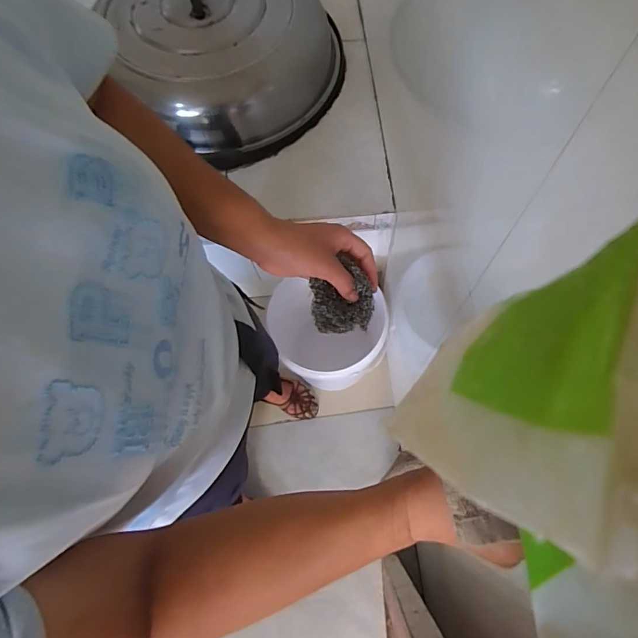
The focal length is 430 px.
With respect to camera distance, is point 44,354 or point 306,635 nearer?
point 44,354

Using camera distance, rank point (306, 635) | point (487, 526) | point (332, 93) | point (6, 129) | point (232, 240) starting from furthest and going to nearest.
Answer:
point (306, 635) > point (332, 93) > point (232, 240) > point (487, 526) > point (6, 129)

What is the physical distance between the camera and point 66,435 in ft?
0.753

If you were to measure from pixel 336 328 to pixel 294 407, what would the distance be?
34.61 inches

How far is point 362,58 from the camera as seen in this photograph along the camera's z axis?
3.298ft

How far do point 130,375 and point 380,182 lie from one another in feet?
2.411

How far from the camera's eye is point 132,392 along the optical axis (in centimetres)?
26.2

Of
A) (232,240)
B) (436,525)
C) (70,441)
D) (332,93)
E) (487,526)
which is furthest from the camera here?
(332,93)

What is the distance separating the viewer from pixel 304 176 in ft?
2.979

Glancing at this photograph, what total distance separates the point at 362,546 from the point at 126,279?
23.5cm

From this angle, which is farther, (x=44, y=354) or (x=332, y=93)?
(x=332, y=93)

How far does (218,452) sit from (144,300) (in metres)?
0.222

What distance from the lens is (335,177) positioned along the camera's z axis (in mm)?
900

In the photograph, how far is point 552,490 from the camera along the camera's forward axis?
1003mm

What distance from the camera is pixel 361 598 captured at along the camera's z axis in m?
1.158

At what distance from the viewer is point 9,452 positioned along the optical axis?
0.682ft

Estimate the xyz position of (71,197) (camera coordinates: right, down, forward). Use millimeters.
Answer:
(-123, -63, 233)

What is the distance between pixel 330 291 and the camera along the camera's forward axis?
45.6 centimetres

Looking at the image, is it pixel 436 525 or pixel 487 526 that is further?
pixel 436 525

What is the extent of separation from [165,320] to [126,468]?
8.7 centimetres

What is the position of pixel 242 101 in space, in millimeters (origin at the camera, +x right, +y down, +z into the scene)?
(-151, -450, 880)

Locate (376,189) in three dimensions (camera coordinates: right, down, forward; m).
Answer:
(0.125, -0.273, 0.875)

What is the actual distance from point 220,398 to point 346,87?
2.804 ft
